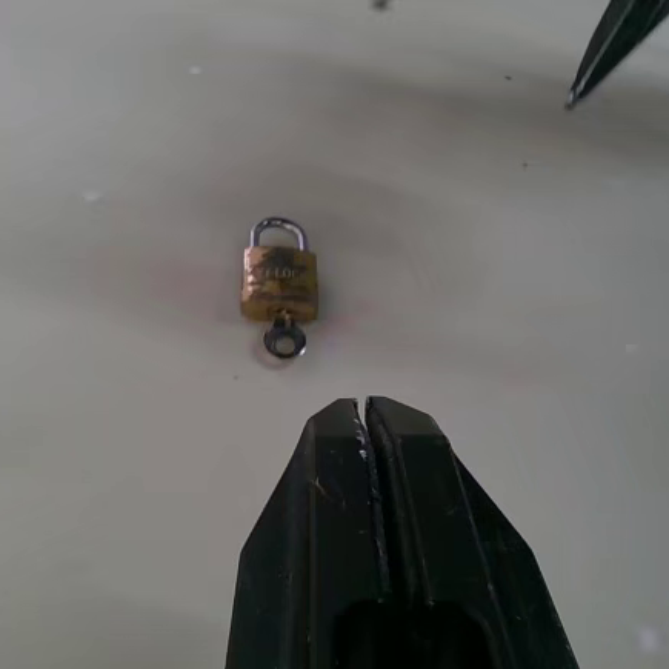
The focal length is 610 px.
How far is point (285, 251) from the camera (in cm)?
18.4
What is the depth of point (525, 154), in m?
0.239
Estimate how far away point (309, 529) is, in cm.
6.5
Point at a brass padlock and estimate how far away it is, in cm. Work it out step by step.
Position in the image: (280, 292)
Edge pixels: (243, 287), (317, 287)
Size in pixels = 317 - 243 = 74 px
Physical size: about 2.2 cm
Depth = focal length * physical size / size in pixels = 610 * 2.2 / 74 = 18.1 cm
